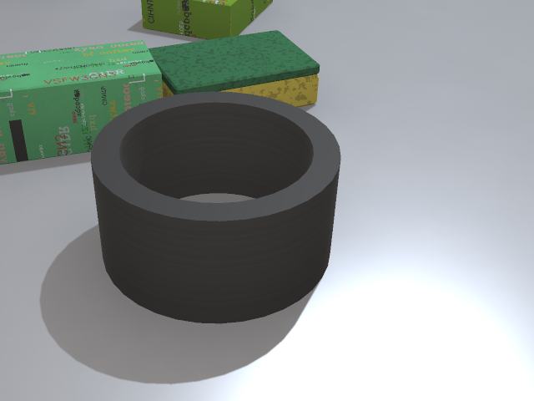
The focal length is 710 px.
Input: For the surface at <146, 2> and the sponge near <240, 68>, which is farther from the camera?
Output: Given the surface at <146, 2> and the sponge near <240, 68>, the farther one from the lens is the surface at <146, 2>.
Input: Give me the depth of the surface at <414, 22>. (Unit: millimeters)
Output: From where the picture was taken, the surface at <414, 22> is about 533 millimeters away.
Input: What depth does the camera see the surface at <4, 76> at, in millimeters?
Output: The surface at <4, 76> sits 344 millimeters from the camera.
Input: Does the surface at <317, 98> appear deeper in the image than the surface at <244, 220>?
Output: yes
